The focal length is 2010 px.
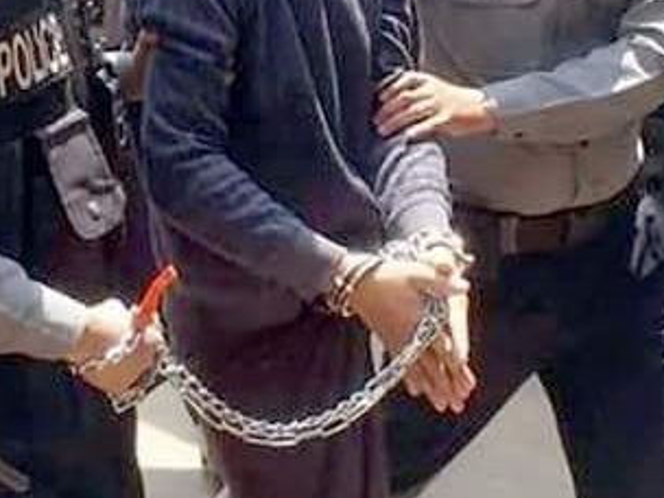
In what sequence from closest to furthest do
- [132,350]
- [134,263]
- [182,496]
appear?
[132,350] < [134,263] < [182,496]

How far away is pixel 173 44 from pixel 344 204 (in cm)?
31

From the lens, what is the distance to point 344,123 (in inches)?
101

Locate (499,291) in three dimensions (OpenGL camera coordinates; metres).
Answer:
(0.24, -0.06, -2.88)

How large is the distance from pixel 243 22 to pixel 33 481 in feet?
1.99

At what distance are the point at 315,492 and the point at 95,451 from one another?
30cm

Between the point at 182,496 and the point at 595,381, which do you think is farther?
the point at 182,496

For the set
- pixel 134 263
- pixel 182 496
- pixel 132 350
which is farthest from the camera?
pixel 182 496

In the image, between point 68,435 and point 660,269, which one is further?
point 660,269

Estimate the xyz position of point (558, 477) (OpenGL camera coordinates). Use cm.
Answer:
(49, -49, -438)

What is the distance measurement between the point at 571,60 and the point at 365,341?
540 millimetres

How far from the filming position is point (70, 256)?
2.37m

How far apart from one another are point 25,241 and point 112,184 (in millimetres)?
128

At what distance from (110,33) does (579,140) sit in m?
0.99

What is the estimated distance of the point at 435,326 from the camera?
245 cm

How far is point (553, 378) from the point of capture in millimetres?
2983

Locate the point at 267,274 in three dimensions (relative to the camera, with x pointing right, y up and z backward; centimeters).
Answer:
(-8, -3, -244)

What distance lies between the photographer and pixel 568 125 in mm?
2796

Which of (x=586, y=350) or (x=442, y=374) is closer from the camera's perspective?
(x=442, y=374)

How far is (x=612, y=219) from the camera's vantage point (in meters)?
2.93

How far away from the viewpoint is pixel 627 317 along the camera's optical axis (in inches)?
114

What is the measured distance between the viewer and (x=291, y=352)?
8.46 feet

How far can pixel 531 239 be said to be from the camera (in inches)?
114
